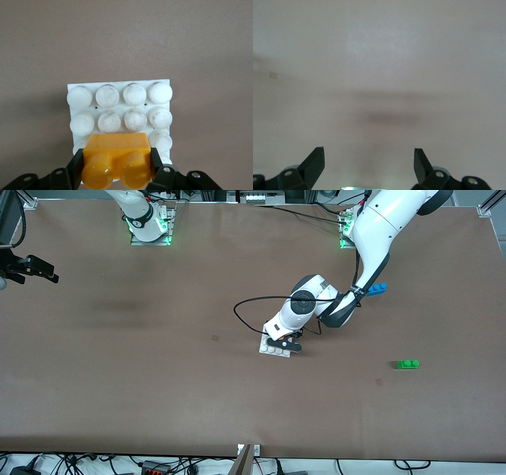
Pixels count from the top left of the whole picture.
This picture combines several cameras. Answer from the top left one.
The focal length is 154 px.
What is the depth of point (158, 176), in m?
0.103
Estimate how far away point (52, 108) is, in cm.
19.2
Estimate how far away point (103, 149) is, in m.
0.139
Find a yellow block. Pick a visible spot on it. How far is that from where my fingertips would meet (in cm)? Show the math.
Where the fingertips would meet: pixel (118, 154), depth ≈ 16.4 cm
Yellow block: pixel (117, 159), depth ≈ 13.8 cm
Ahead = object depth - fingertip depth = 13.8 - 16.4 = -2.6 cm
Right of the fingertips ≈ 0.1 cm
Down from the fingertips ≈ -0.6 cm
Distance = √(ahead² + right² + down²) = √((-2.6)² + 0.1² + (-0.6)²) = 2.7 cm
